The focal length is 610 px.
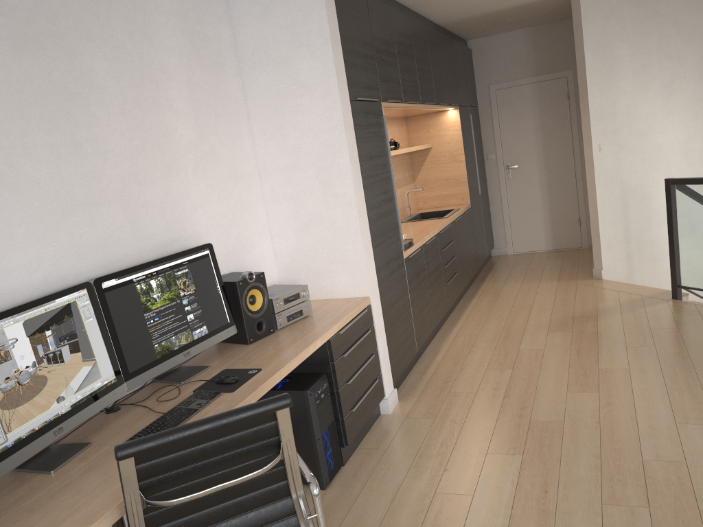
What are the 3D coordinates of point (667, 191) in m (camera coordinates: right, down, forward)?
(2.53, -0.57, 4.87)

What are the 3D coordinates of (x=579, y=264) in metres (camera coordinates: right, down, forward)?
(2.51, 0.01, 6.73)

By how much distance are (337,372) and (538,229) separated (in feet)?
17.1

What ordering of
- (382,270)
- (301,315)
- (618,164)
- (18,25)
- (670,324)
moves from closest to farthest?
(18,25) < (301,315) < (382,270) < (670,324) < (618,164)

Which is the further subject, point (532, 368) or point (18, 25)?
point (532, 368)

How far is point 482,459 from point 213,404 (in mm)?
1464

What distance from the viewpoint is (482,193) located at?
7351mm

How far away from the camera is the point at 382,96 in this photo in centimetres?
411

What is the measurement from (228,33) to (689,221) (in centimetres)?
373

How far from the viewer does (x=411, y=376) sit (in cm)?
429

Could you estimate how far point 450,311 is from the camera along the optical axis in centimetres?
564

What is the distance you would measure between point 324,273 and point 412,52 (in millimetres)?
2254

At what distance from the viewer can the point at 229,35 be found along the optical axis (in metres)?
3.52

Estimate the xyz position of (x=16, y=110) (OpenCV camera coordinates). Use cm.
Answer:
(-120, -55, 218)

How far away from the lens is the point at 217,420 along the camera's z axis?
1571 millimetres

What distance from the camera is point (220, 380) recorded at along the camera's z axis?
252 centimetres

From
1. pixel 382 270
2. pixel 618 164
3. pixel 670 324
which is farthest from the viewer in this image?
pixel 618 164

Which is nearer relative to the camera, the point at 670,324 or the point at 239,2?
the point at 239,2

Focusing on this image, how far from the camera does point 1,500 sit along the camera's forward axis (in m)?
1.83

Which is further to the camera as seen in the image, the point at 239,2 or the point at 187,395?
the point at 239,2

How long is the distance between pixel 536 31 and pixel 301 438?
5.99 metres

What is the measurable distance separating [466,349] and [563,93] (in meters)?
4.02

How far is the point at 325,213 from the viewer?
3606mm
